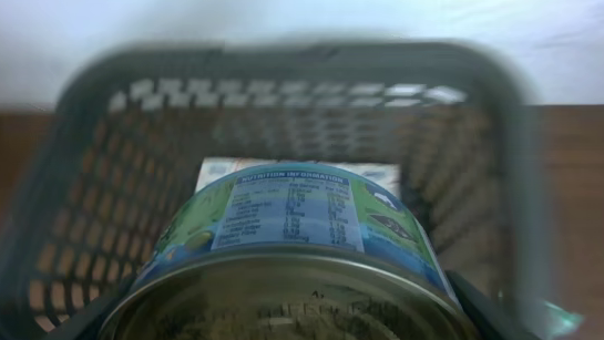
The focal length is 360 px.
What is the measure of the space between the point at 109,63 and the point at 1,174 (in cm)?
55.2

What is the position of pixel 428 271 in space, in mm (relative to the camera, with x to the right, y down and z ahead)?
(23, 19, 67)

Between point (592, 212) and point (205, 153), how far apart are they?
1.762ft

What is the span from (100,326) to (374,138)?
1.280 feet

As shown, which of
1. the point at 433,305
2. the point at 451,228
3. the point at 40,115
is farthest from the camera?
the point at 40,115

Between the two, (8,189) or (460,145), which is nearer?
(460,145)

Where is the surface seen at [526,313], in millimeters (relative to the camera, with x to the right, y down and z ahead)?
(134, 86, 220)

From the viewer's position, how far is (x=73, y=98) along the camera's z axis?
0.371 m

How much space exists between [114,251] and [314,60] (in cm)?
32.3

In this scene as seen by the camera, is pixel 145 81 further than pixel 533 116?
Yes

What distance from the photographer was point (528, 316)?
8.60 inches

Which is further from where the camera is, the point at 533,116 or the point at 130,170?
the point at 130,170

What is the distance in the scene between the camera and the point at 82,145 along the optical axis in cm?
38.2

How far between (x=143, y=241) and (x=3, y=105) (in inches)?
24.58

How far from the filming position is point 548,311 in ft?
0.719

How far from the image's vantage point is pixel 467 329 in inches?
2.60

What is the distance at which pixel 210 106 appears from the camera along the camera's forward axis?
0.424 m

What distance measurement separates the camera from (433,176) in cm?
43.2

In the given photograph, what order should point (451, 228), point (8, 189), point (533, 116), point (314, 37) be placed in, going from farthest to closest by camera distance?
point (8, 189) → point (314, 37) → point (451, 228) → point (533, 116)

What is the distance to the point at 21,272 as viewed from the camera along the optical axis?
31.7 cm

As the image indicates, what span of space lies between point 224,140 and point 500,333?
1.472 feet

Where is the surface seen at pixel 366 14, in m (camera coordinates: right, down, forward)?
(0.079, -0.191, 0.438)

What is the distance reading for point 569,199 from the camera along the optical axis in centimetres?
50.5
